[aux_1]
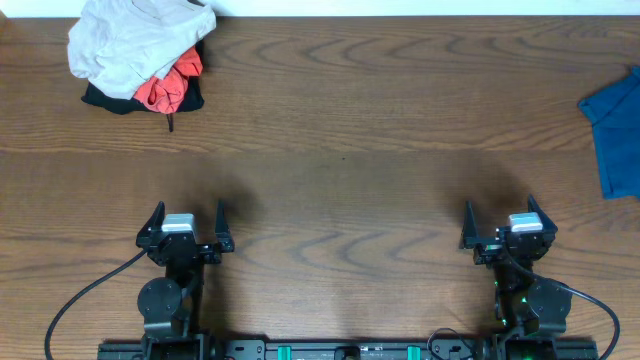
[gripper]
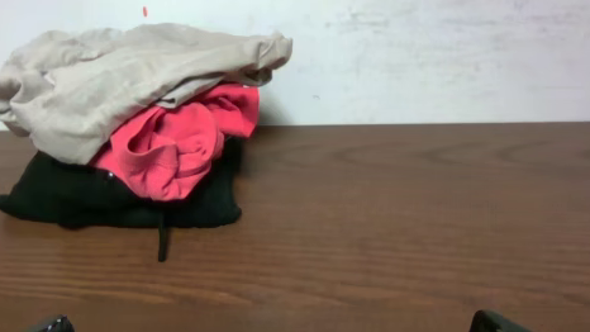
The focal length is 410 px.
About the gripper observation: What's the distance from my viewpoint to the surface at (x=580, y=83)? ~60.2cm
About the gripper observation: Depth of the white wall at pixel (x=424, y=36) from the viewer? ~57.0cm
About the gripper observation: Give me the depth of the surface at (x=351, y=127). ~62.0cm
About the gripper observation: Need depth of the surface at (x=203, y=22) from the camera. ~55.6cm
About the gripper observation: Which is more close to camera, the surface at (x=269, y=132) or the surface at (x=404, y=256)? the surface at (x=404, y=256)
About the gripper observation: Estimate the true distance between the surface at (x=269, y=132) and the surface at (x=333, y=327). ~35.6cm
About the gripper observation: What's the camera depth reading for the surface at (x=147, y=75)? ~35.1cm
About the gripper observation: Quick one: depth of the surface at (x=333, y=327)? ~29.7cm
